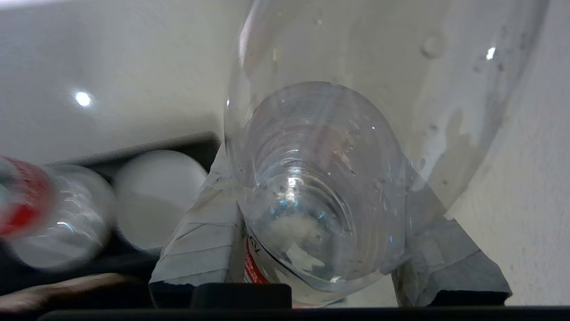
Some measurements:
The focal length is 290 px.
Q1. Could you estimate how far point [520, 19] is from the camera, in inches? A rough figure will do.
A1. 14 inches

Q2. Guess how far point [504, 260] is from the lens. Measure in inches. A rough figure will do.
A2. 11 inches

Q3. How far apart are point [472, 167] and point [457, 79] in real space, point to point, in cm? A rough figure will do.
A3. 11 centimetres

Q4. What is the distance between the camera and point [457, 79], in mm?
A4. 342 millimetres

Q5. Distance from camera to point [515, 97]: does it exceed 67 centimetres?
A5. No

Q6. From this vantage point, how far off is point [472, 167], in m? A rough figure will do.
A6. 0.31 metres

